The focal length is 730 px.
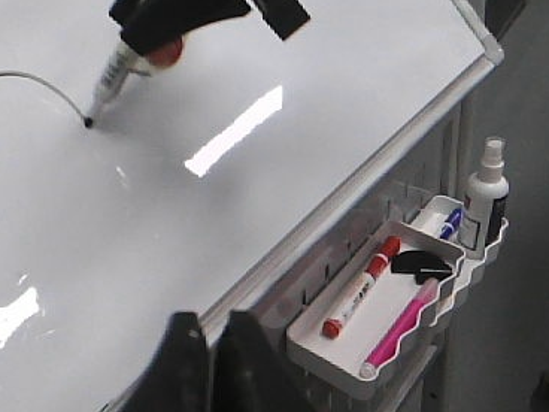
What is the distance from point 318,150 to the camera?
569 mm

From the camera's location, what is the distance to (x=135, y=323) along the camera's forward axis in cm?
43.0

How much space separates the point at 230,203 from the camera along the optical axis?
0.500 meters

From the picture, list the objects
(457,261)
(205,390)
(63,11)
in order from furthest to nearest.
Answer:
1. (457,261)
2. (63,11)
3. (205,390)

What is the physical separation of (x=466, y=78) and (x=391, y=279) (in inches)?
8.13

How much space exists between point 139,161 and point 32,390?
0.153 meters

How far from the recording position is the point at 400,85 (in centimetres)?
65.9

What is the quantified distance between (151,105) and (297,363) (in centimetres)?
28.0

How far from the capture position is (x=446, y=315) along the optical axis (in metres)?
0.739

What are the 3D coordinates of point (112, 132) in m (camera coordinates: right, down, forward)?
(-0.102, -0.046, 0.456)

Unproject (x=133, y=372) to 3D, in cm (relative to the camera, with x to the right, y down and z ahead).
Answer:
(-8.0, 9.4, 42.2)

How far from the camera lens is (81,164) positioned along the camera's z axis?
1.432 ft

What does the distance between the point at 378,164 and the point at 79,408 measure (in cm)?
31.5

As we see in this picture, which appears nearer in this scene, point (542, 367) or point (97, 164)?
point (97, 164)

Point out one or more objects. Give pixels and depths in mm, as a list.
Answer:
- pink marker (394, 329): 673 mm
- spray bottle (487, 187): 776 mm
- red marker (358, 287): 714 mm

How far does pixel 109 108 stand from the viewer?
18.09 inches

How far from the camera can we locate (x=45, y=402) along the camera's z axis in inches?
15.19
